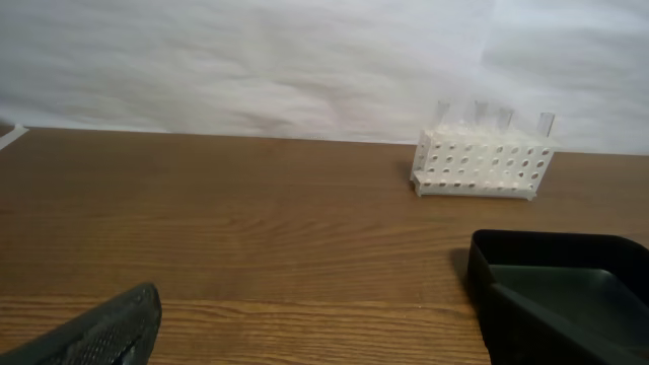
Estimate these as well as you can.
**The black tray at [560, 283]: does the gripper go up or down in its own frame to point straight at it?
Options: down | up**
down

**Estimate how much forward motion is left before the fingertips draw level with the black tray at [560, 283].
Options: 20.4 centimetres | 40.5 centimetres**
20.4 centimetres

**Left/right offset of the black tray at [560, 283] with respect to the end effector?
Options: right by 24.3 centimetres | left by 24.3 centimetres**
right by 24.3 centimetres

